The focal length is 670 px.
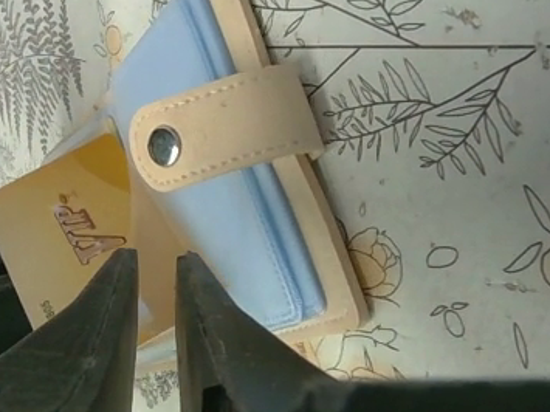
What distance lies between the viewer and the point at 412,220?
149 mm

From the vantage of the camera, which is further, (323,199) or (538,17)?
(323,199)

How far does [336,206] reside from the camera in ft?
0.544

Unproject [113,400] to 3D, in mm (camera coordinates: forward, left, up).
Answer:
(90, 22, -26)

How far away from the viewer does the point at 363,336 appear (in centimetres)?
16.9

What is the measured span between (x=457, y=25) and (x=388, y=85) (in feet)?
0.068

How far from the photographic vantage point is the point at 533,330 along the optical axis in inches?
5.23

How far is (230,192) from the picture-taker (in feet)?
0.574

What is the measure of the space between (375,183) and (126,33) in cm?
12.1

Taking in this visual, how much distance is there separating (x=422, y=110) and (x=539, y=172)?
0.026 m

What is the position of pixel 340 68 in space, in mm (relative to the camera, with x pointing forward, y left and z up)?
(156, -14, 31)

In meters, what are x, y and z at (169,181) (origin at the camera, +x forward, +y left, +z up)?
(0.163, 0.026, 0.006)

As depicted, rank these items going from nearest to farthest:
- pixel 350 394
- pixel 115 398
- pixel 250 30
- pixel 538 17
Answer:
pixel 350 394
pixel 115 398
pixel 538 17
pixel 250 30

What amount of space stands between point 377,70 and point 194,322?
7.4cm

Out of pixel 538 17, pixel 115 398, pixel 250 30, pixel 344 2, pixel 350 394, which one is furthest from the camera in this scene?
pixel 250 30

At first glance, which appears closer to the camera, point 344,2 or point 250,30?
point 344,2

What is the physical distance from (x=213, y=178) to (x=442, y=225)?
0.203ft

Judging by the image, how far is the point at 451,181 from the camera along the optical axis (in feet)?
0.457

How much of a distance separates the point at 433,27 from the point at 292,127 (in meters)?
0.041

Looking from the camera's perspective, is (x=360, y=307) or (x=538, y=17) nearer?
(x=538, y=17)

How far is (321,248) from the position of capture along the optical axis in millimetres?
166

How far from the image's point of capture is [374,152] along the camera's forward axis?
0.153 metres

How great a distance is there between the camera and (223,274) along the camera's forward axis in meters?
0.183
